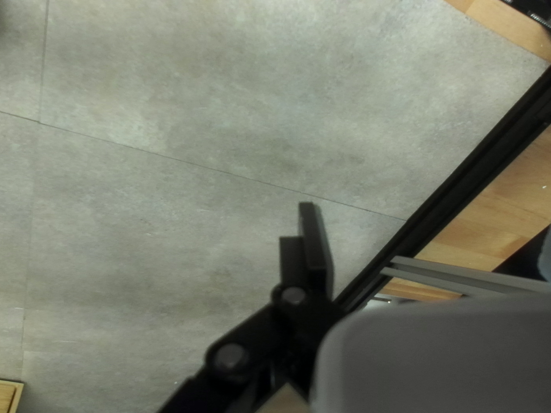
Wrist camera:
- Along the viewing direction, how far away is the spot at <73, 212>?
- 33.0 cm
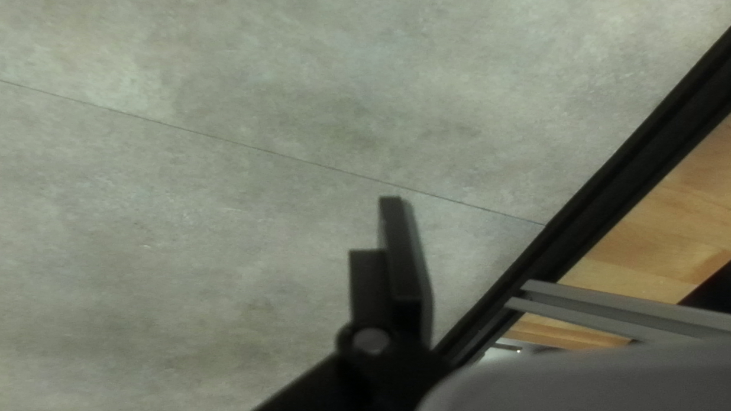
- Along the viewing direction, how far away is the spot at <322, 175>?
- 33.2 cm
